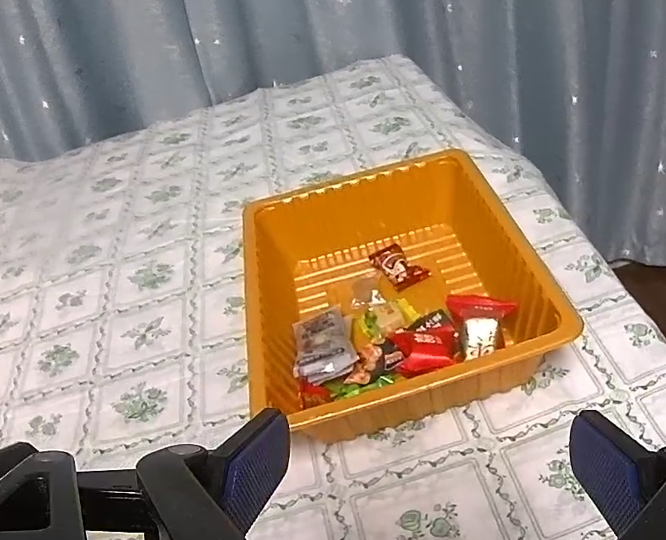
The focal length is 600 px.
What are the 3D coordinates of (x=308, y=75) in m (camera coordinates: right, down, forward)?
(-0.051, -0.351, 1.068)

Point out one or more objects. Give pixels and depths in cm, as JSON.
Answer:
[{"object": "orange plastic tray", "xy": [518, 256], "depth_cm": 43.5}]

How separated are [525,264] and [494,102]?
0.835 metres

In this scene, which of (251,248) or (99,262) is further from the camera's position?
(99,262)

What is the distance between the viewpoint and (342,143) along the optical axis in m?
0.769

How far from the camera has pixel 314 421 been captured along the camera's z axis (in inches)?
14.20

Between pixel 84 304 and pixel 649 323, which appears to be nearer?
pixel 649 323

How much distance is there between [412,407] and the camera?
39.9 cm

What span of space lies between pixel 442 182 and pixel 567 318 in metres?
0.240

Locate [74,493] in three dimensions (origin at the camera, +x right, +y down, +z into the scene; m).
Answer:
(-0.038, 0.031, 0.078)

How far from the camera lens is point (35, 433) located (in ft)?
1.624

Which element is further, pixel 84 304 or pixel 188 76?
pixel 188 76

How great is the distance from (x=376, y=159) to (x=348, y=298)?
0.235 m

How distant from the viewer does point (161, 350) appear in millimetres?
545

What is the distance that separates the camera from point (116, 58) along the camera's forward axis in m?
1.006

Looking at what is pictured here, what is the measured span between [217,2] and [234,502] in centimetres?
98.3

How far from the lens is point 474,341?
41.5 centimetres

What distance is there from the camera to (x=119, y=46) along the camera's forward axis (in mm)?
939
